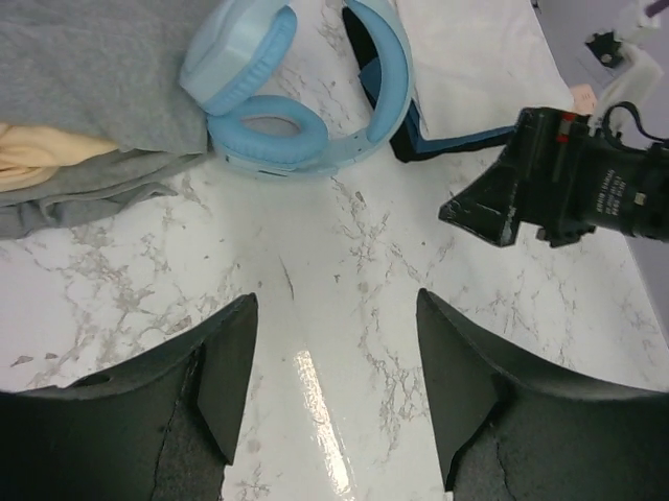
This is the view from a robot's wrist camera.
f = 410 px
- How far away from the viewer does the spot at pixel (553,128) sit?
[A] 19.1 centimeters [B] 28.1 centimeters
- B
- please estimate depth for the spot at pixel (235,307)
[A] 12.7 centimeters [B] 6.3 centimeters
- A
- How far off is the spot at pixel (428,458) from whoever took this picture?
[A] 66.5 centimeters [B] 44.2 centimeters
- B
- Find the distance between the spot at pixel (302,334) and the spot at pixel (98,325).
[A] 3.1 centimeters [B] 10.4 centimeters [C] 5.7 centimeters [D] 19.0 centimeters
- D
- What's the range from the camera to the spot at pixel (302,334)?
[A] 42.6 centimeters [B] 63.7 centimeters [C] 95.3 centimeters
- A
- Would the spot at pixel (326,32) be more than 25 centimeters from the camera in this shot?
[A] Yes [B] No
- A
